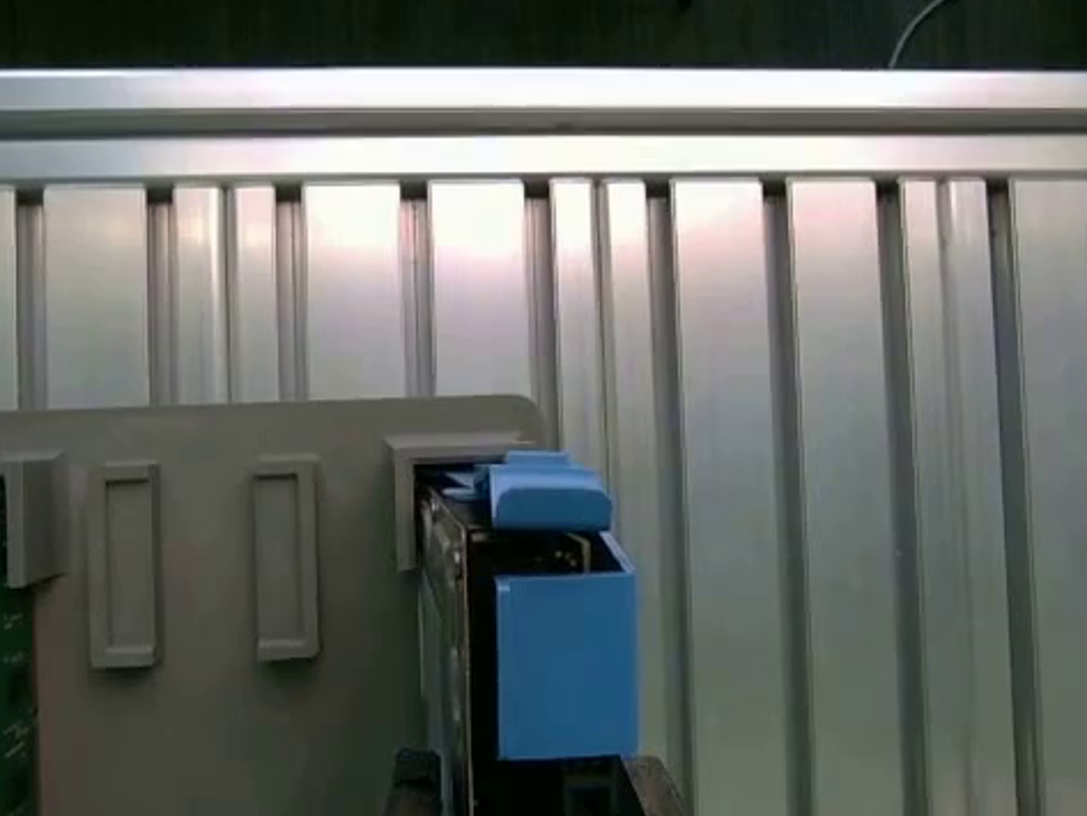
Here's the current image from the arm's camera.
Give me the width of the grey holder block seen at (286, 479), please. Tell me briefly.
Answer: Something like 1.9 centimetres.
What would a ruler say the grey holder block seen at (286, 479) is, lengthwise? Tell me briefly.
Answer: It measures roughly 5.8 centimetres.
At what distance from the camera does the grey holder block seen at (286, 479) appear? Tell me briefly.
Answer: Close to 26.5 centimetres.
